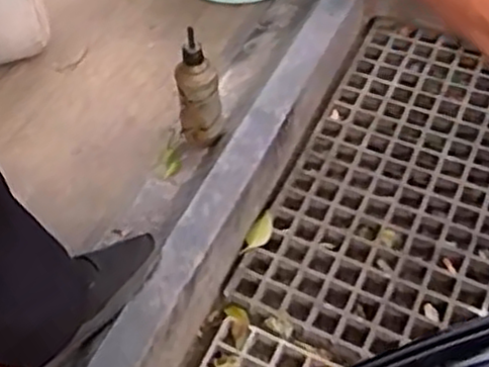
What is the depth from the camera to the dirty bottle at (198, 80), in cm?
108.6
